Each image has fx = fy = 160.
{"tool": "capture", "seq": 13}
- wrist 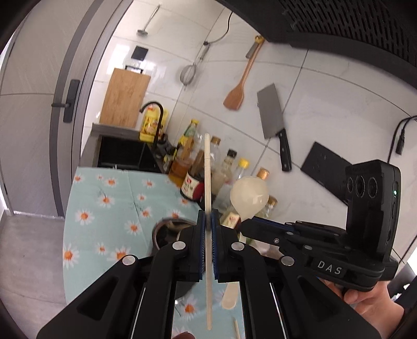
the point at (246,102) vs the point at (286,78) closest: the point at (286,78)
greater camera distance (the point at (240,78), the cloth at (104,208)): the point at (240,78)
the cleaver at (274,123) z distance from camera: 44.5 centimetres
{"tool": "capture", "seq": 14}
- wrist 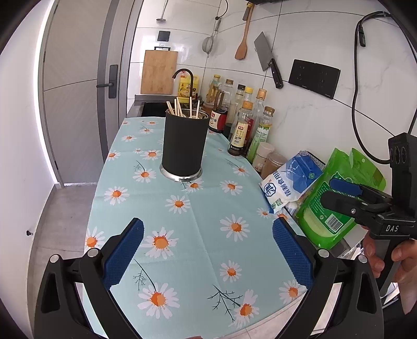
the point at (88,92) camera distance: 89.7 centimetres
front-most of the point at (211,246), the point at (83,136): the point at (211,246)
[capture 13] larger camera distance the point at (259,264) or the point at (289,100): the point at (289,100)
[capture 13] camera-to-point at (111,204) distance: 41.7 centimetres
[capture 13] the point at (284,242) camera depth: 11.9 centimetres
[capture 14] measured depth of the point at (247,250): 27.9 centimetres
